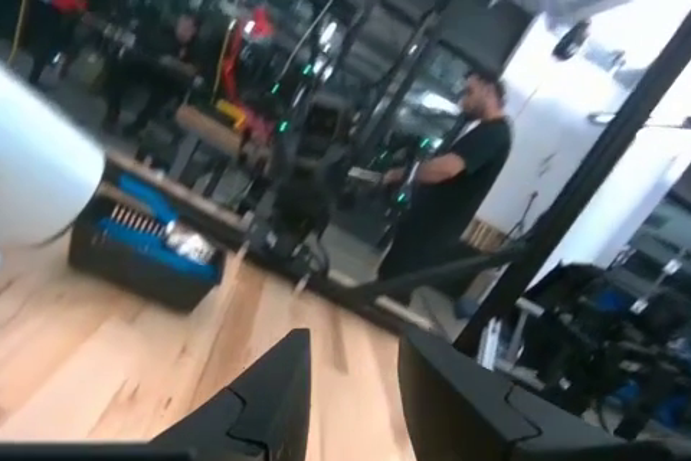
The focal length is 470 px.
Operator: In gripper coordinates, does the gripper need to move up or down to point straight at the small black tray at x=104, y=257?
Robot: down
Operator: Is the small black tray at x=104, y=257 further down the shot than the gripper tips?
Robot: no
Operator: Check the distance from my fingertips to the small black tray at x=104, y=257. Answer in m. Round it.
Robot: 0.41
